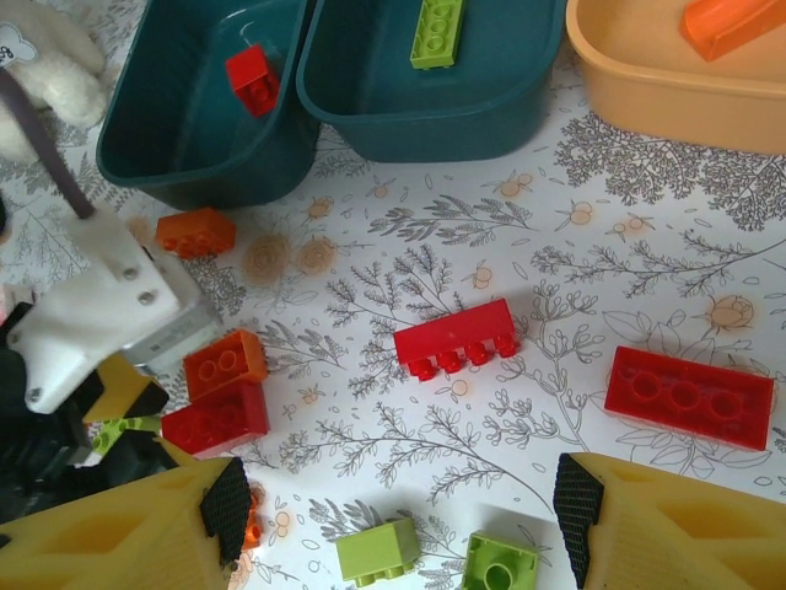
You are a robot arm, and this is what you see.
Prompt: Figure out the length of the long red lego.
a. 6.2 cm b. 10.2 cm c. 3.8 cm d. 16.8 cm
Response: a

Prompt: So how far away from us is the long red lego in this picture?
a. 12.7 cm b. 49.9 cm c. 25.2 cm d. 6.4 cm
Response: c

